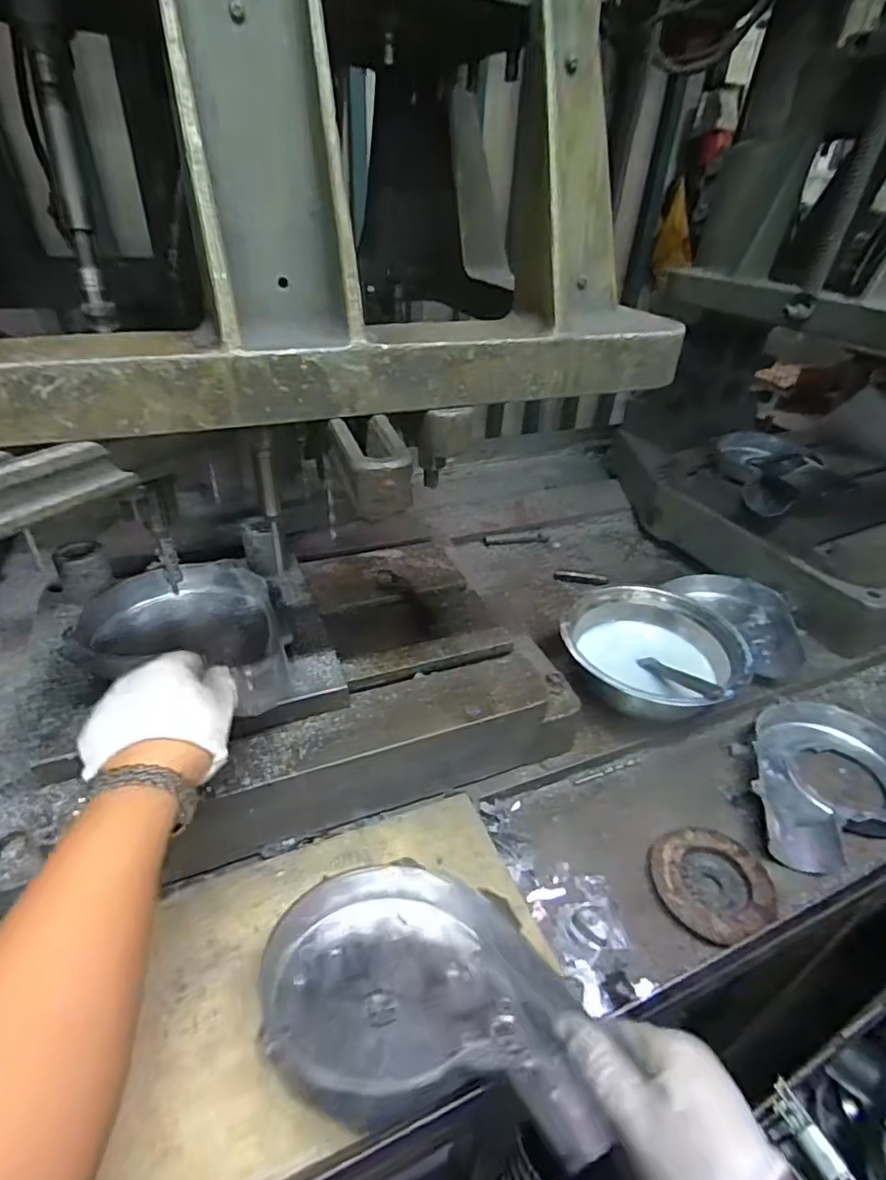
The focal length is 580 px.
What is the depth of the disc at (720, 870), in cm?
46.9
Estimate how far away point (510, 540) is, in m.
0.907
